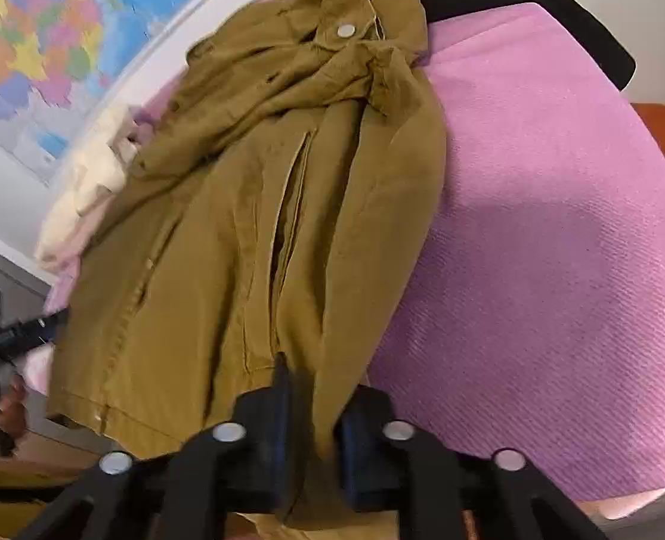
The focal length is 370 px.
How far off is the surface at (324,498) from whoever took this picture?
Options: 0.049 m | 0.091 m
0.091 m
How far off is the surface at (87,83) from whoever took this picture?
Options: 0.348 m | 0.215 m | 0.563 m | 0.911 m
0.563 m
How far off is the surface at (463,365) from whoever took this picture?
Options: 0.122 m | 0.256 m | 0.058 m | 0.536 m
0.122 m
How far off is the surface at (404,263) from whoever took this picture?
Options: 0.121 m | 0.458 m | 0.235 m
0.121 m
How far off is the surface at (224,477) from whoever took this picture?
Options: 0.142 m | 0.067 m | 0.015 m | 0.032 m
0.067 m
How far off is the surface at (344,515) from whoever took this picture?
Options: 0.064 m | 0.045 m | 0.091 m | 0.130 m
0.091 m
